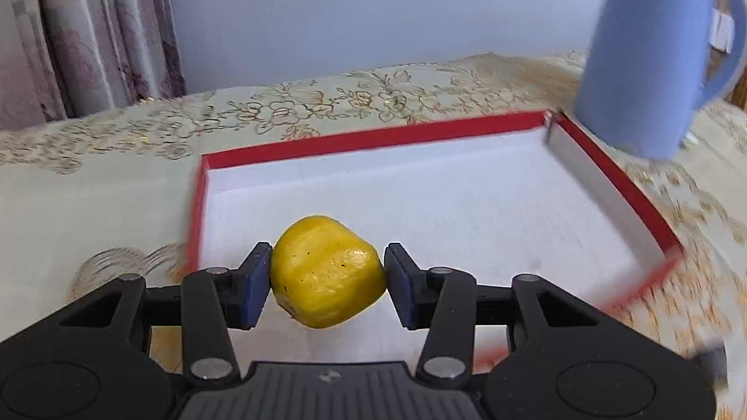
For the red tray @ (613, 175) to get to the yellow fruit @ (326, 273), it must be dragged across the image to the left.
Vertical direction in the photo, the yellow fruit @ (326, 273) to the red tray @ (613, 175): up.
Camera depth of the yellow fruit @ (326, 273) relative to the red tray @ (613, 175): closer.
